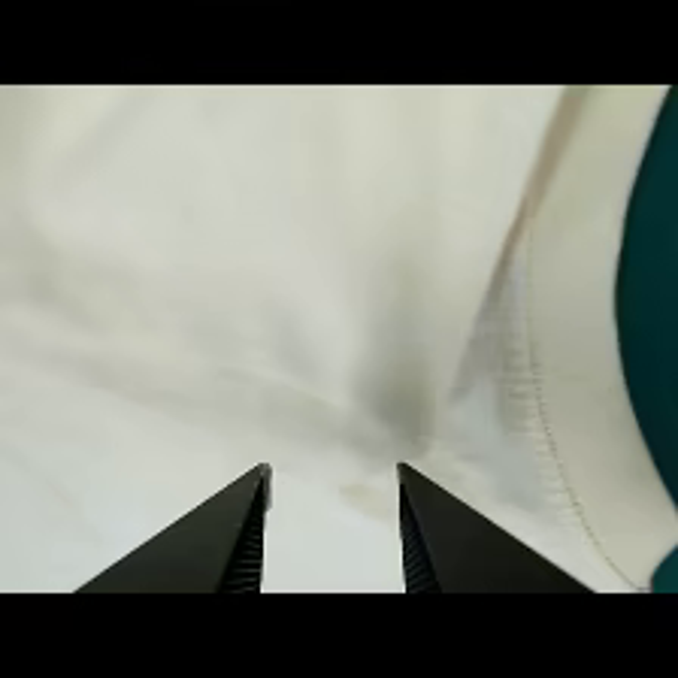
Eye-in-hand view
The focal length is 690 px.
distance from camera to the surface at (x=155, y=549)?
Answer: 120 mm
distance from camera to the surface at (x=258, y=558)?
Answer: 155 mm
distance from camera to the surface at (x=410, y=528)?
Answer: 146 mm
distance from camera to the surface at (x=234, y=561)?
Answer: 131 mm
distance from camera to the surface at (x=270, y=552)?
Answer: 230 mm
